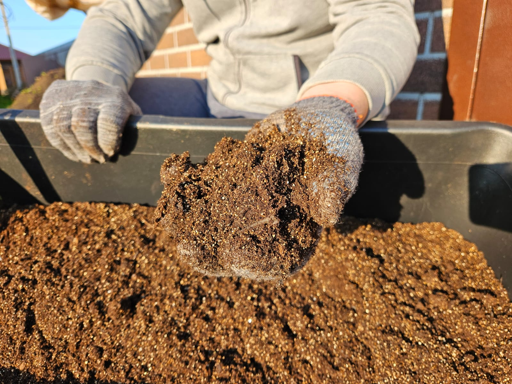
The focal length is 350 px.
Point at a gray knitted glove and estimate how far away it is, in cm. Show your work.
Pixel: (336, 143)
Opposite edges: (314, 97), (337, 221)
Span in the image = √((337 − 314)² + (221 − 97)²) = 126 px
Physical span ≈ 9.9 cm
Distance from the camera = focal length × physical span ÷ span in the image = 350 × 9.9 ÷ 126 = 27.5 cm
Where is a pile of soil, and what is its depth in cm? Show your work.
Pixel: (251, 202)
Opposite edges: (170, 233), (345, 166)
Span in the image = √((345 − 170)² + (233 − 166)²) = 187 px
Physical span ≈ 13.8 cm
Distance from the camera = focal length × physical span ÷ span in the image = 350 × 13.8 ÷ 187 = 25.8 cm
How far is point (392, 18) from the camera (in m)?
0.373
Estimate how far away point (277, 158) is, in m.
0.254
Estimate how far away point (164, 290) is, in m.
0.334
